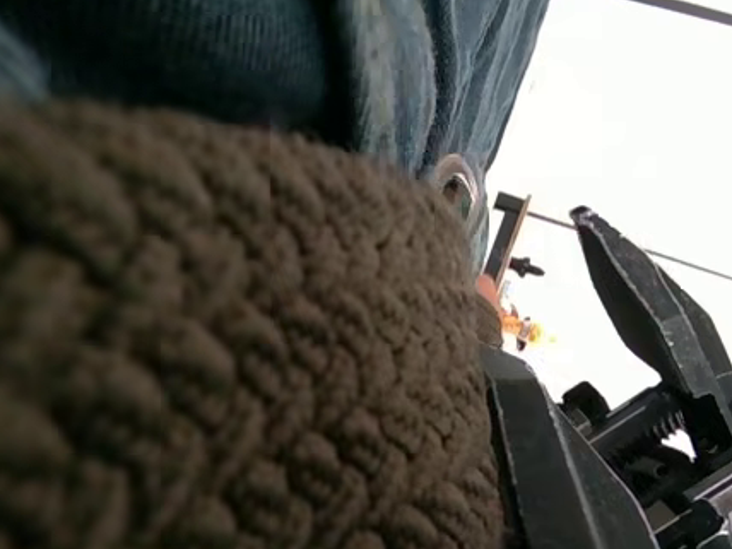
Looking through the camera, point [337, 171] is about 62 mm away.
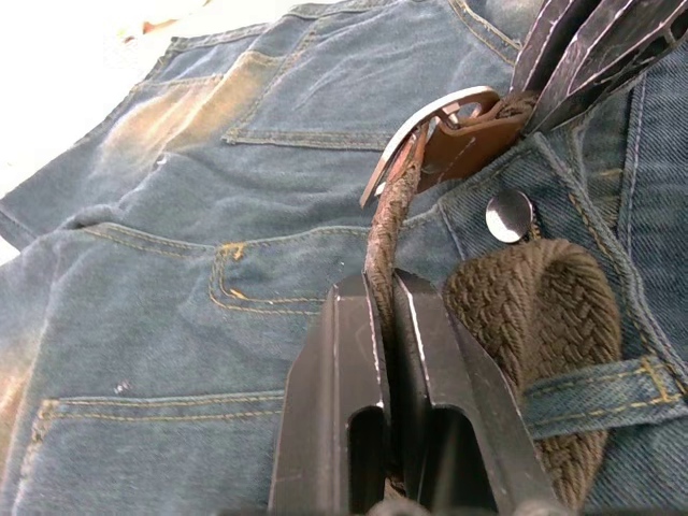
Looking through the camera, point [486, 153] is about 137 mm away.
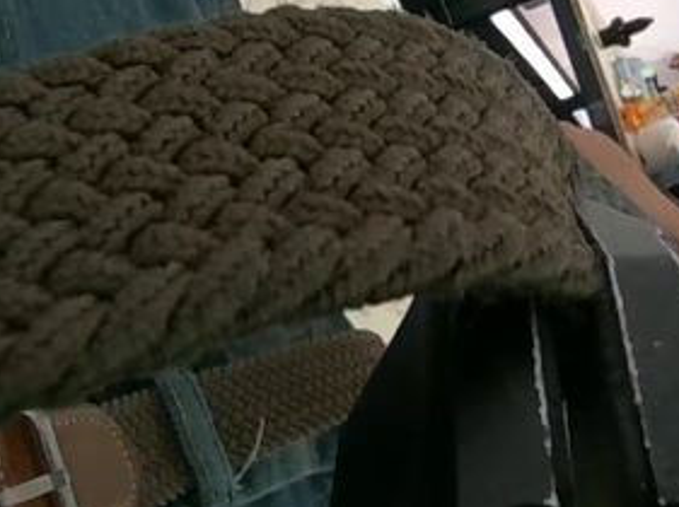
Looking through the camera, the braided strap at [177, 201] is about 64 mm away.
